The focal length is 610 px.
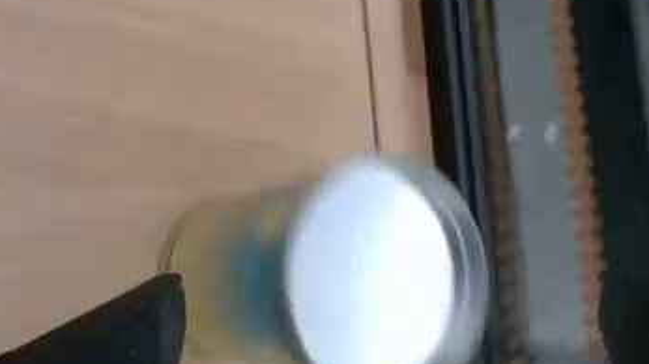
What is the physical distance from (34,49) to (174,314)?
6.15 inches

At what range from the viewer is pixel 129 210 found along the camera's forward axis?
0.748 feet

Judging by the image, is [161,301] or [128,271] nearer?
[161,301]

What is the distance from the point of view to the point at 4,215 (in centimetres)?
20.5

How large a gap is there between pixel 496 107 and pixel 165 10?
0.23 m

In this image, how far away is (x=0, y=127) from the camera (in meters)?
0.21

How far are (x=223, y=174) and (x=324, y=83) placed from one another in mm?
68

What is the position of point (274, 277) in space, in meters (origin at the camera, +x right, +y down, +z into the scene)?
(-0.014, 0.026, 0.166)

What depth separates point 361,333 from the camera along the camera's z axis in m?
0.17

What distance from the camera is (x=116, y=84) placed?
23.2 cm

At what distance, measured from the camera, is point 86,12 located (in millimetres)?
229

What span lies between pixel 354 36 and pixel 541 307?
221 mm

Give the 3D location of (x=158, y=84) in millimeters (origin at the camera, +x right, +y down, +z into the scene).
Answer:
(-65, -38, 240)

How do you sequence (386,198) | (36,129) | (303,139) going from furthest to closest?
(303,139) → (36,129) → (386,198)

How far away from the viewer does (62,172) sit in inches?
8.55

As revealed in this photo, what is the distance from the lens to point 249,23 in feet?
0.87

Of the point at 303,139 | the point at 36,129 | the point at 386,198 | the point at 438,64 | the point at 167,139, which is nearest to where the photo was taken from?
the point at 386,198

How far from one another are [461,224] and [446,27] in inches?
7.89

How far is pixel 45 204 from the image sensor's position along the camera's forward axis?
0.21 meters

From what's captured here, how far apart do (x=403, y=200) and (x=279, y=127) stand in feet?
0.34

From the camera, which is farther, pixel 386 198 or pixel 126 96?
pixel 126 96

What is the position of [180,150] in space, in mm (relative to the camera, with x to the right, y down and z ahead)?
(-57, -13, 242)
